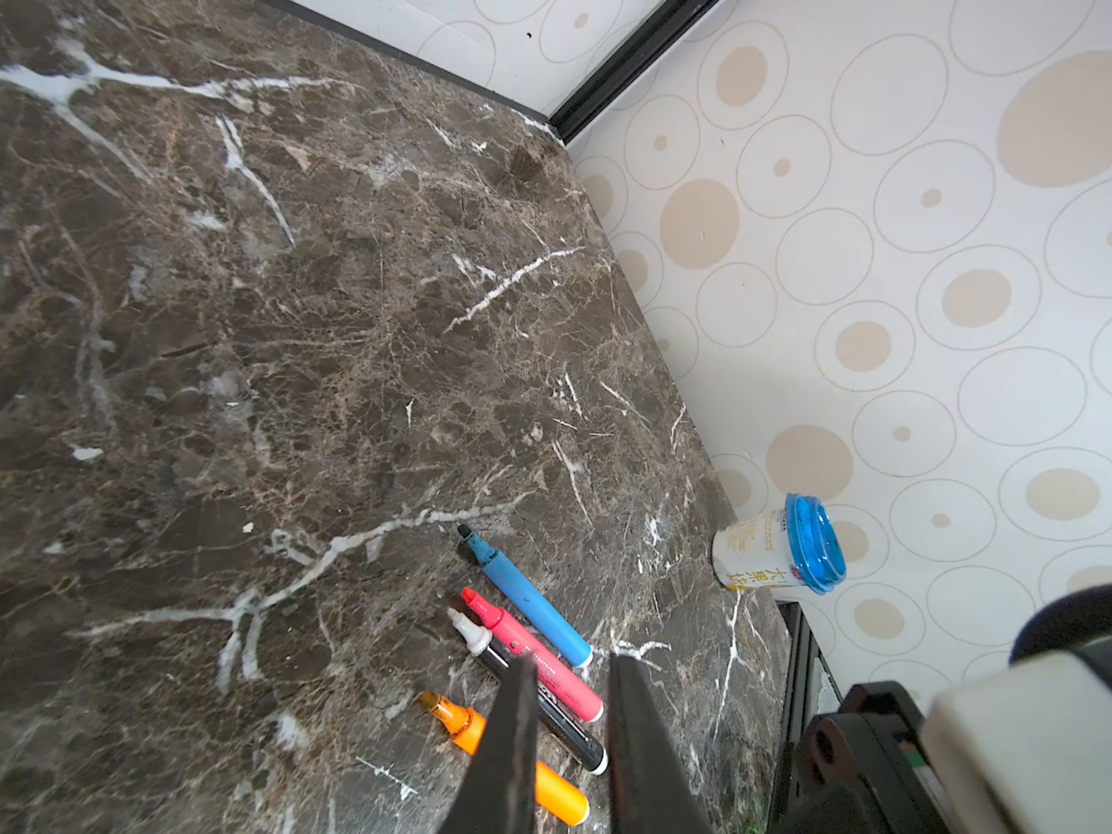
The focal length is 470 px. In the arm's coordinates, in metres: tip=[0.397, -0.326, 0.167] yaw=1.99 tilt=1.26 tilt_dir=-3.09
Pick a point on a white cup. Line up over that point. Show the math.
White cup: pixel (757, 553)
Where the gripper would land: (274, 726)
Offset right in the picture: about 0.395 m
Offset up in the picture: about 0.158 m
Picture right, in the arm's axes = (cos(yaw), sin(yaw)) = (cos(1.99), sin(1.99)) = (-0.407, 0.913)
Picture up, in the arm's axes = (-sin(yaw), cos(yaw)) = (-0.913, -0.407)
Move = offset right * picture right + offset up * picture up = 0.395 * (-0.407, 0.913) + 0.158 * (-0.913, -0.407) = (-0.305, 0.296) m
Goal = tip + move = (0.397, -0.326) + (-0.305, 0.296) = (0.092, -0.030) m
Distance to move = sqrt((-0.305)^2 + 0.296^2) = 0.425 m
Lined up before the move (within 0.02 m)? 0.425 >= 0.02, so no
